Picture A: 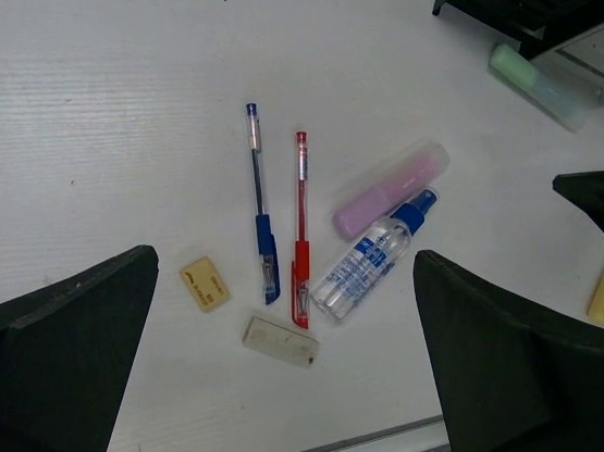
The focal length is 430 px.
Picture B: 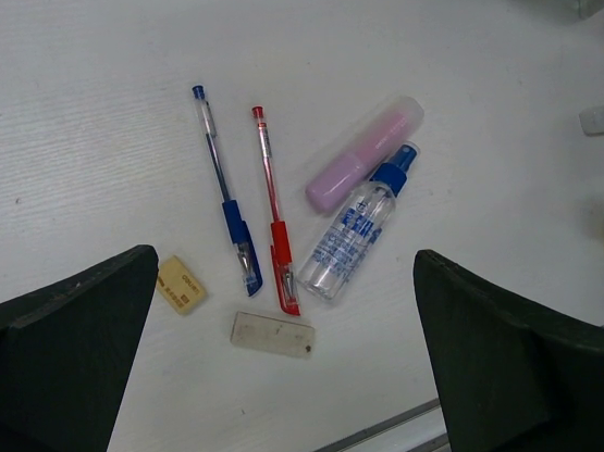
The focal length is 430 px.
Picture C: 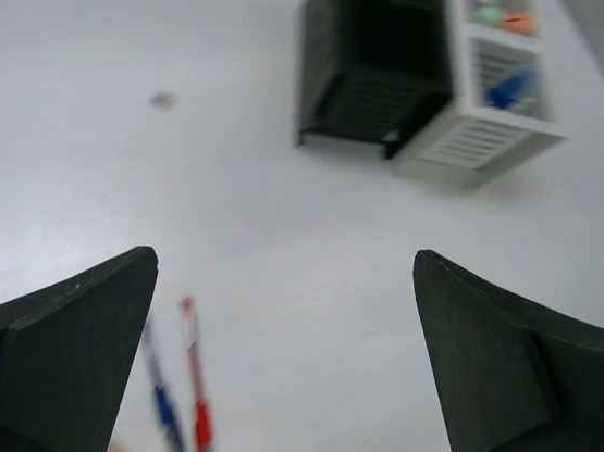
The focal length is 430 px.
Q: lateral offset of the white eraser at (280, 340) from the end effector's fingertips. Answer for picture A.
left: 8 millimeters

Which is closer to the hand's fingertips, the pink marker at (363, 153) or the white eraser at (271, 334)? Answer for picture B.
the white eraser

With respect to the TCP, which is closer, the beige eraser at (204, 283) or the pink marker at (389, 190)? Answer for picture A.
the beige eraser

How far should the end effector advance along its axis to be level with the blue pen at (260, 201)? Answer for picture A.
120 millimeters

